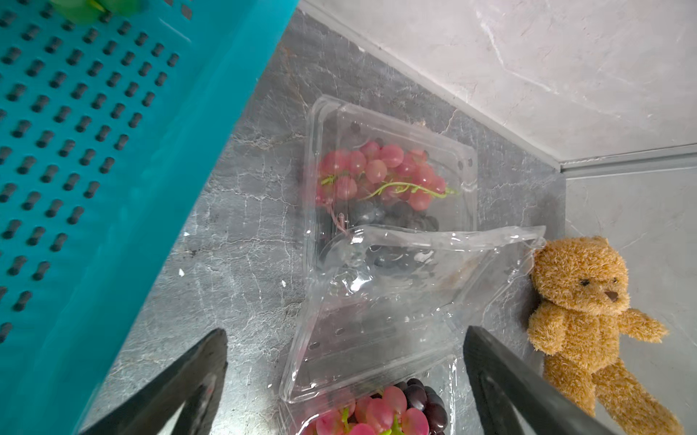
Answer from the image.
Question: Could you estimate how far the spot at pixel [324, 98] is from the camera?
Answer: 225 mm

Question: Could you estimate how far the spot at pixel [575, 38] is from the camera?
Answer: 247 mm

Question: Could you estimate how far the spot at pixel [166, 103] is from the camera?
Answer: 160 mm

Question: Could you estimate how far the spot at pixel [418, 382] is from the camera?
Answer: 217 mm

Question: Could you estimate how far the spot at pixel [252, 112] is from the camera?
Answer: 191 mm

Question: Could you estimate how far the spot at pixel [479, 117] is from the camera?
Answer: 362 mm

